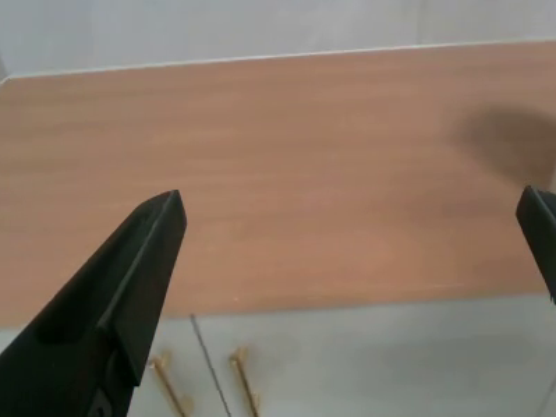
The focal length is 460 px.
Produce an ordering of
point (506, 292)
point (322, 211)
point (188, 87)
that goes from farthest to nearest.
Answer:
point (188, 87) → point (322, 211) → point (506, 292)

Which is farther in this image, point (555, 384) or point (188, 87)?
point (188, 87)

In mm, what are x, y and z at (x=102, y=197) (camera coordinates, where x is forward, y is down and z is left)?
(574, -13, 212)

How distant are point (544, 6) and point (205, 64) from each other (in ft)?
2.17

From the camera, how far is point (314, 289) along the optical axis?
415 millimetres

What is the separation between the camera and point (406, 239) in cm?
45.3

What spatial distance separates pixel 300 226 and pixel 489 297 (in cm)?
20.2

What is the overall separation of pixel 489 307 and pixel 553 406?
0.30 m

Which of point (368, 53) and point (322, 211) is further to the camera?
point (368, 53)

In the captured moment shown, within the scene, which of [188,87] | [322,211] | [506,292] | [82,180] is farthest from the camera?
[188,87]

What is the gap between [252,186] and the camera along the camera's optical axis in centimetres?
55.6

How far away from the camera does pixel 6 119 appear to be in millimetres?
786

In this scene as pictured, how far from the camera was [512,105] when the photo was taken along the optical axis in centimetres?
66.1

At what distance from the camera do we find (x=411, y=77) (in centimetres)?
77.3

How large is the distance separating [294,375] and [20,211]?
0.38 metres

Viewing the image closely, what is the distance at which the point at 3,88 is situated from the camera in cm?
89.7

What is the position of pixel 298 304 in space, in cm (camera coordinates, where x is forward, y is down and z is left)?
(40.8, 8.7, -2.0)

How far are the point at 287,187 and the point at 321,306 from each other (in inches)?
7.12

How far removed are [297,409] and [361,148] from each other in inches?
13.72

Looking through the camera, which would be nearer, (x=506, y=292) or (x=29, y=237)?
(x=506, y=292)

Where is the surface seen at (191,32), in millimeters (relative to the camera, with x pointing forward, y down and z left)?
(883, -331, 161)

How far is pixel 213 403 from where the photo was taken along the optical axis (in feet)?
1.82

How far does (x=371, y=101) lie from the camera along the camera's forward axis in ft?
2.33
